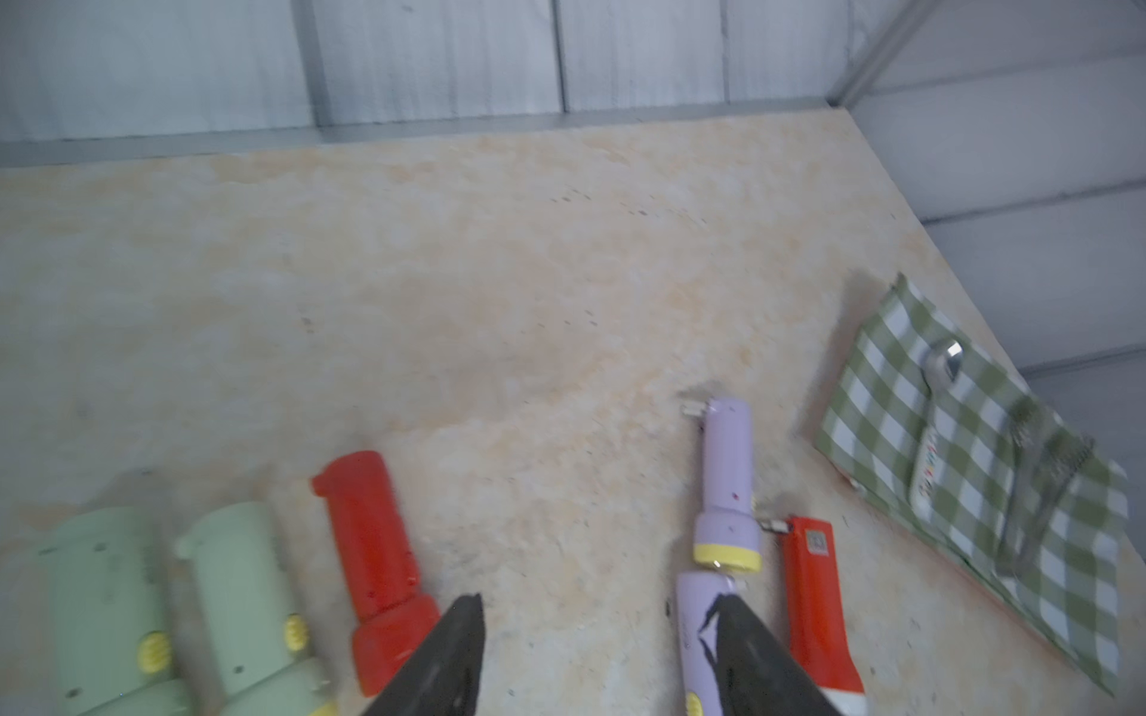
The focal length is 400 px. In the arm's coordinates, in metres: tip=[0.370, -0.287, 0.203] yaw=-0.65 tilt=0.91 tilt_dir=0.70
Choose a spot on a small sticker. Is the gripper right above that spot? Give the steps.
Small sticker: pixel (818, 540)
Where the gripper would land: (509, 578)
Error right in the picture ~ 0.220 m
Error up in the picture ~ 0.023 m
Picture right, in the arm's axes = (cos(yaw), sin(yaw)) = (cos(-0.65), sin(-0.65)) = (0.796, -0.605)
Picture up, in the arm's axes = (-sin(yaw), cos(yaw)) = (0.605, 0.796)
Move = error right * picture right + error up * picture up = 0.220 * (0.796, -0.605) + 0.023 * (0.605, 0.796) = (0.189, -0.115) m
Goal = tip + move = (0.370, -0.287) + (0.189, -0.115) = (0.559, -0.402) m
Distance to move = sqrt(0.189**2 + (-0.115)**2) = 0.221 m
Lined up (within 0.02 m)? 0.221 >= 0.02, so no
